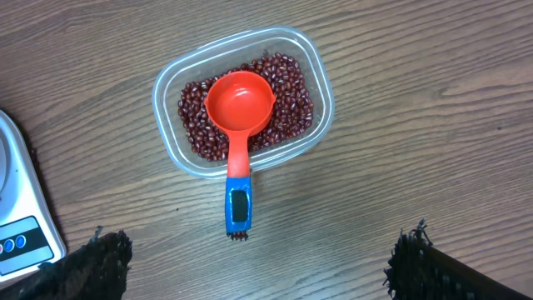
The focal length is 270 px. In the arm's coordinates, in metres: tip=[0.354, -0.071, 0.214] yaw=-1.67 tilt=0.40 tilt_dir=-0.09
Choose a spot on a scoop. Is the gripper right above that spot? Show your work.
Scoop: pixel (239, 101)
Spot straight below the gripper: (265, 174)
Gap right in the picture ≈ -0.027 m
Gap up in the picture ≈ 0.080 m
Picture right, in the arm's axes = (cos(yaw), sin(yaw)) = (cos(-1.67), sin(-1.67)) = (-0.099, -0.995)
Picture up, in the arm's axes = (-sin(yaw), cos(yaw)) = (0.995, -0.099)
Move = gap right × picture right + gap up × picture up = -0.027 × (-0.099, -0.995) + 0.080 × (0.995, -0.099) = (0.082, 0.019) m
New position = tip + move = (0.354, -0.071) + (0.082, 0.019) = (0.436, -0.052) m
Length of the move = √(0.082² + 0.019²) = 0.084 m
Lined up (within 0.02 m)? 0.084 ≥ 0.02, so no
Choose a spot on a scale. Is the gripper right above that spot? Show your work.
Scale: pixel (32, 246)
Spot straight below the gripper: (265, 174)
Gap right in the picture ≈ -0.269 m
Gap up in the picture ≈ -0.082 m
Picture right, in the arm's axes = (cos(yaw), sin(yaw)) = (cos(-1.67), sin(-1.67)) = (-0.099, -0.995)
Picture up, in the arm's axes = (-sin(yaw), cos(yaw)) = (0.995, -0.099)
Move = gap right × picture right + gap up × picture up = -0.269 × (-0.099, -0.995) + (-0.082) × (0.995, -0.099) = (-0.055, 0.276) m
New position = tip + move = (0.354, -0.071) + (-0.055, 0.276) = (0.299, 0.205) m
Length of the move = √((-0.055)² + 0.276²) = 0.281 m
Lined up (within 0.02 m)? 0.281 ≥ 0.02, so no
